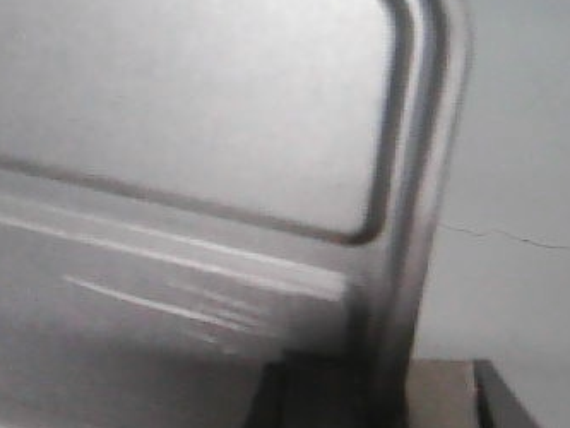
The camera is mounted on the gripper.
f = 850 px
> How far into the scene is the point at x=29, y=194, counting from the camera? A rough figure will do.
0.12 m.
> What depth would a depth sensor at the camera report for the tray at x=112, y=83? A rough figure will do.
0.11 m.
> Give me the direct distance from the tray at x=112, y=83 to the point at x=163, y=363. A rough figure will do.
0.04 m.
> Taking depth into account, what's the distance between the point at x=52, y=211 and the point at x=391, y=291? A rough figure will do.
0.05 m.
> Let me know whether the point at x=329, y=295 is farther from the camera than 0.07 m.
Yes.
> What's the spatial distance between the point at x=319, y=406 and the point at x=29, y=194? A rough figure will do.
0.05 m.
> Of the point at x=52, y=211 and the point at x=420, y=59, is the latter farther from the camera?
No.
